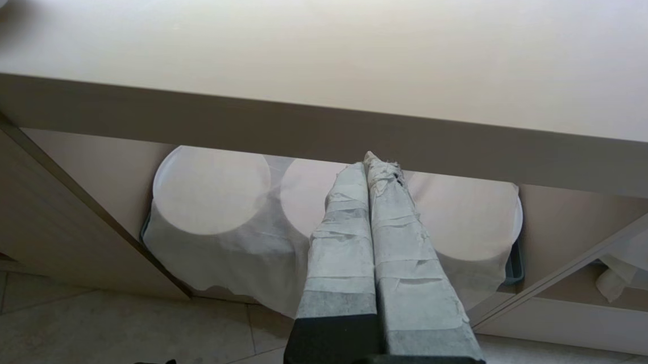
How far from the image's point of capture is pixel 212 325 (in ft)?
3.567

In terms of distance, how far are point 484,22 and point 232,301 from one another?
39.49 inches

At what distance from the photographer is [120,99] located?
365mm

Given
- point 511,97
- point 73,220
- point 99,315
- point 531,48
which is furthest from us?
point 99,315

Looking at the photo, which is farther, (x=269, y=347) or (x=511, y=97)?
(x=269, y=347)

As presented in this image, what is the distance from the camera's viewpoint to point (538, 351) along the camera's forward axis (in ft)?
3.485

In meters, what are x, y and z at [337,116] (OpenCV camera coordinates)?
(0.014, -0.061, 0.344)

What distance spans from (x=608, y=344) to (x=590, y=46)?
103.7 centimetres

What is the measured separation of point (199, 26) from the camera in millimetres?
396

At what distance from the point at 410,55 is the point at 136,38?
0.283 meters

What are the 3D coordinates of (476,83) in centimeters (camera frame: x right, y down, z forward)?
(15.0, -9.7, 35.5)

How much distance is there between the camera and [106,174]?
0.654 m

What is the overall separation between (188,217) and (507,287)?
0.665 m

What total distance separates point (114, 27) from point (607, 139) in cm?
50.3

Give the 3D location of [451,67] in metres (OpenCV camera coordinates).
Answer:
(0.130, -0.116, 0.368)

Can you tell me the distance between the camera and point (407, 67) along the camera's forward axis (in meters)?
0.365

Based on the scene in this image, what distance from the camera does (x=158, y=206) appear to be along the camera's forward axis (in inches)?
29.86

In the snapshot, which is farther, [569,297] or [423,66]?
[569,297]

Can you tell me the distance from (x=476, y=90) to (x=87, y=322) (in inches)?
49.28

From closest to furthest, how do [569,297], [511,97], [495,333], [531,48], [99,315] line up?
[511,97], [531,48], [569,297], [495,333], [99,315]

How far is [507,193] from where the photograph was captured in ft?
2.468

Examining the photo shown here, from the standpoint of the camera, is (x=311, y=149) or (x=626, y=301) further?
(x=626, y=301)

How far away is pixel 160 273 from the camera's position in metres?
0.895
